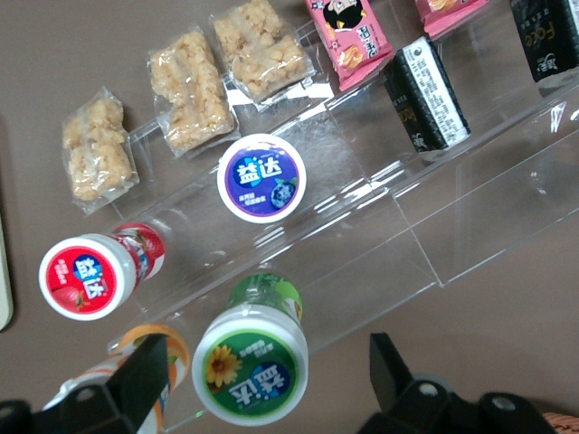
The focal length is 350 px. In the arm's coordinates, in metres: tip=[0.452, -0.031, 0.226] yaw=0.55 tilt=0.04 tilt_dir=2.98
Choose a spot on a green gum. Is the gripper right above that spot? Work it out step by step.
Green gum: at (251, 363)
Going straight down, the gripper lands at: (272, 332)
Offset right in the picture ~ -0.010 m
Offset up in the picture ~ -0.015 m
Picture right, in the arm's axes = (cos(yaw), sin(yaw)) = (cos(0.55), sin(0.55)) = (0.853, 0.523)
Picture up, in the arm's axes = (-sin(yaw), cos(yaw)) = (-0.523, 0.853)
Move = offset right * picture right + offset up * picture up = -0.010 * (0.853, 0.523) + (-0.015) * (-0.523, 0.853) = (-0.001, -0.018) m
New position = tip + move = (0.452, -0.031) + (-0.001, -0.018) = (0.451, -0.049) m
Length of the move = sqrt((-0.001)**2 + (-0.018)**2) = 0.018 m
Lined up (within 0.02 m)? 0.018 < 0.02, so yes
